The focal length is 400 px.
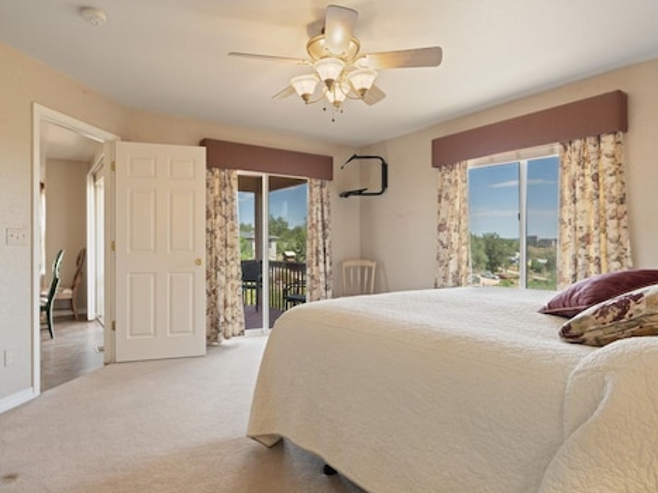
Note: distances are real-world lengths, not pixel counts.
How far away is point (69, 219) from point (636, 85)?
22.5ft

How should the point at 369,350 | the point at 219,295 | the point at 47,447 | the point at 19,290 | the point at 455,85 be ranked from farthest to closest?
1. the point at 219,295
2. the point at 455,85
3. the point at 19,290
4. the point at 47,447
5. the point at 369,350

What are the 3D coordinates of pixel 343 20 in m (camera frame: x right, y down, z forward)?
(0.06, -1.15, 2.03)

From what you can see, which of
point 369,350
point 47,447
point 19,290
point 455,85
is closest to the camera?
point 369,350

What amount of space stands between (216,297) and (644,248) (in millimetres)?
3776

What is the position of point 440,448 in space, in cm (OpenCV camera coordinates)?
(35, 65, 129)

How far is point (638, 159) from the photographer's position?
3003 millimetres

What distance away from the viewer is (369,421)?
1.53 meters

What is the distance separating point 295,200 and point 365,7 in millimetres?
3148

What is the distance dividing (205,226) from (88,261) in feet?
9.08

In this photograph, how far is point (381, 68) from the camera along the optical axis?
2298 mm

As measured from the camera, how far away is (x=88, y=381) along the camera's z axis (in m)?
3.05

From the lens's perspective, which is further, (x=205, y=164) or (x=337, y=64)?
(x=205, y=164)

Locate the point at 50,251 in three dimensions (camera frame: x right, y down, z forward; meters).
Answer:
(-4.21, 0.07, 5.73)

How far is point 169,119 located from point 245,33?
6.52ft

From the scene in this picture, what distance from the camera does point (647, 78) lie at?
294cm

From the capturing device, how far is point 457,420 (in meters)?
1.25

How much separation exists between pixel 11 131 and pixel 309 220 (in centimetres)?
317

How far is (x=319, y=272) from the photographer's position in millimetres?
5063

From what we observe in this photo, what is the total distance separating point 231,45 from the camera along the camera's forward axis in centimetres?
258

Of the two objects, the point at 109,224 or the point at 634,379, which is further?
the point at 109,224

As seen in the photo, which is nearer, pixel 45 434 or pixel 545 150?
pixel 45 434

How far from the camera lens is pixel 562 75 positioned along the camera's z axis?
318 centimetres
